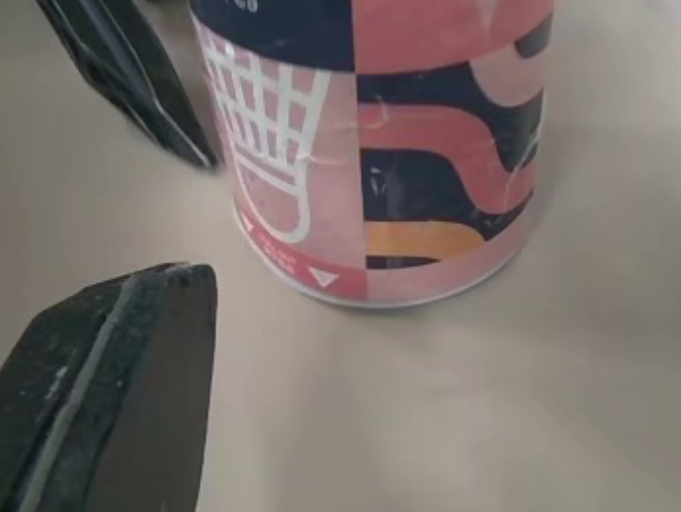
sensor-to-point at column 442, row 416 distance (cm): 13.5
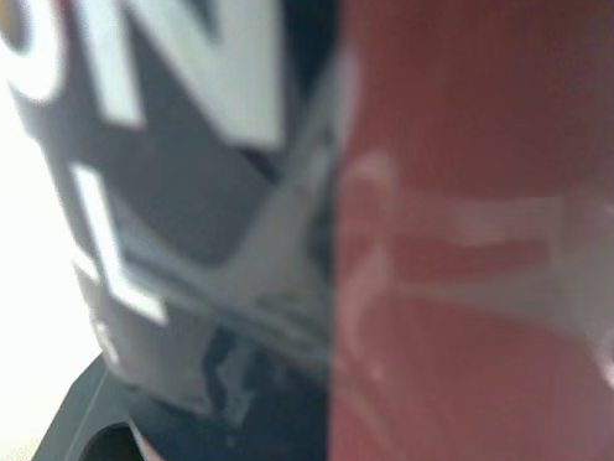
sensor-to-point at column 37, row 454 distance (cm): 6.2
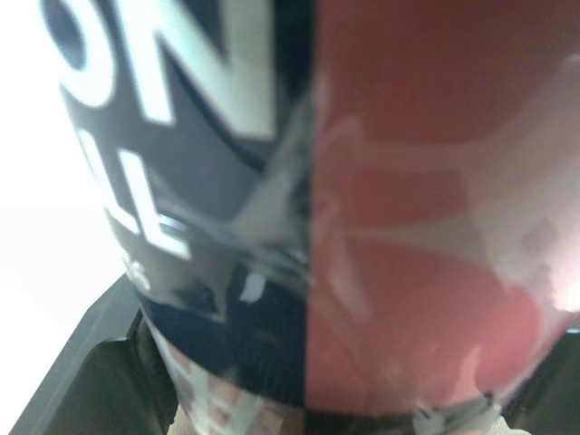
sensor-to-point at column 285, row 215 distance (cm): 4.4
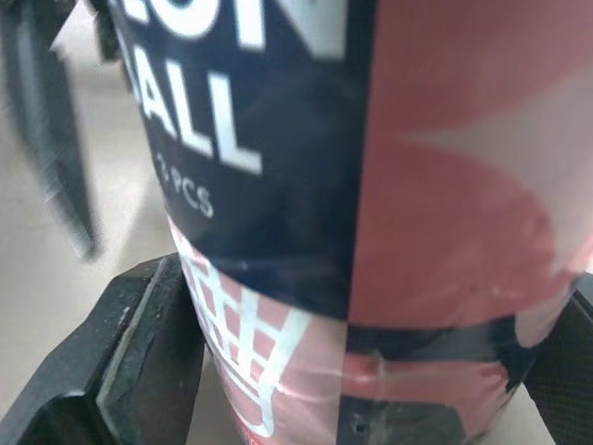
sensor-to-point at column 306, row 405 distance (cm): 6.0
